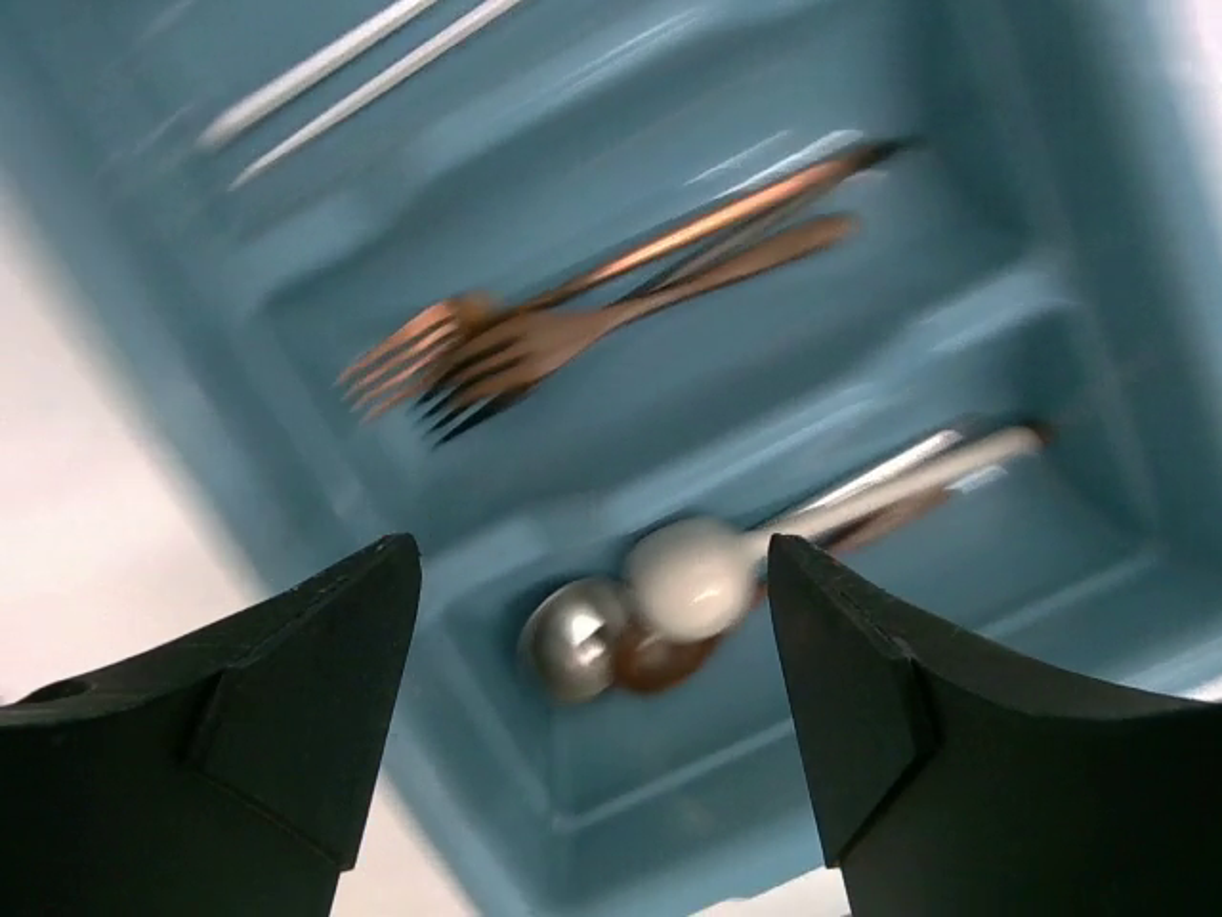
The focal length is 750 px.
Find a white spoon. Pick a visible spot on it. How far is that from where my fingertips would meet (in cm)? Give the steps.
Where the fingertips would meet: pixel (587, 550), depth ≈ 14.9 cm
White spoon: pixel (694, 577), depth ≈ 28.3 cm
Ahead = object depth − fingertip depth = 28.3 − 14.9 = 13.4 cm
Right of the fingertips ≈ 3.5 cm
Down from the fingertips ≈ 2.5 cm
Total distance = √(ahead² + right² + down²) = √(13.4² + 3.5² + 2.5²) = 14.1 cm
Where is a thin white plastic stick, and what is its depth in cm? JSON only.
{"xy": [363, 33], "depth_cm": 26.4}
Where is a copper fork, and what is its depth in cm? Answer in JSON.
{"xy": [461, 316], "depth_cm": 28.0}
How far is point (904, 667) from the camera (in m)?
0.080
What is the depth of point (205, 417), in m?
0.212
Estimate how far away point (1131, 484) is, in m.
0.269
